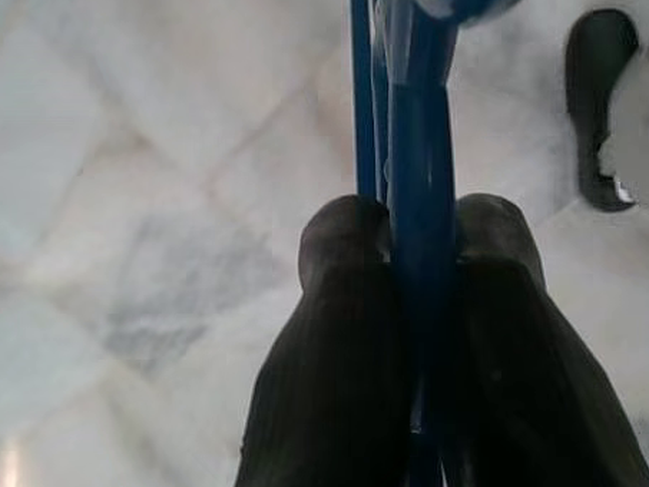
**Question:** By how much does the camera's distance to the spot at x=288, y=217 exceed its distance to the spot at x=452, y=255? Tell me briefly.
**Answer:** 556 millimetres farther.

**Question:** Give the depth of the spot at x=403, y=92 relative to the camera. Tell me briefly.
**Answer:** The depth is 72 millimetres.

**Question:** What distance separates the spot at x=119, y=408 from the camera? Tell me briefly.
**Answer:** 778 millimetres.

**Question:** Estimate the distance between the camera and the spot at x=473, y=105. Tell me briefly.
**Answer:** It's roughly 555 millimetres from the lens.

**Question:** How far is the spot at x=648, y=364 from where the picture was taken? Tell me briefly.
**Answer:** It's roughly 608 millimetres from the lens.

